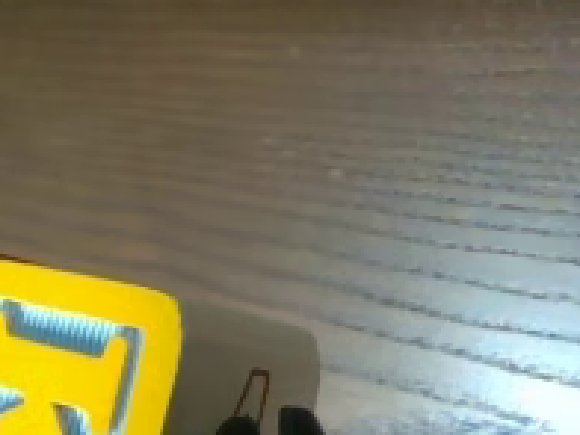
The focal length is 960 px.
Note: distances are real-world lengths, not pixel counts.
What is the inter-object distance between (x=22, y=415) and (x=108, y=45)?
175 millimetres

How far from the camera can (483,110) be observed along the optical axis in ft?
0.70

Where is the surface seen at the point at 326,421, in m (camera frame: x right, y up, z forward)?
(0.009, -0.052, 0.251)

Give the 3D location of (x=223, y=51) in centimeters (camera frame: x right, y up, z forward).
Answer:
(-1.7, 4.3, 24.4)

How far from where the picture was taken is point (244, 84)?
0.24 metres

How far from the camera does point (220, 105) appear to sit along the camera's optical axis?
0.25 m

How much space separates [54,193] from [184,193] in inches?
1.86

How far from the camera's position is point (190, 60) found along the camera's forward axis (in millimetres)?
249

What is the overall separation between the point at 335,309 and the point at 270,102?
0.05 metres

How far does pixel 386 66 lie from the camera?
0.22 metres

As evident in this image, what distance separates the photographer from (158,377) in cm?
9.6

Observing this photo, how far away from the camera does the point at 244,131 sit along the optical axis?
0.806 ft

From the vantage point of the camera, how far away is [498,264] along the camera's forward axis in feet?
0.72

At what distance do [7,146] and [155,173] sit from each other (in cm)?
5.6

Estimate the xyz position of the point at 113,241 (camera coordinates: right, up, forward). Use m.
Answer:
(-0.051, -0.006, 0.274)

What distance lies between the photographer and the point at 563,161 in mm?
208
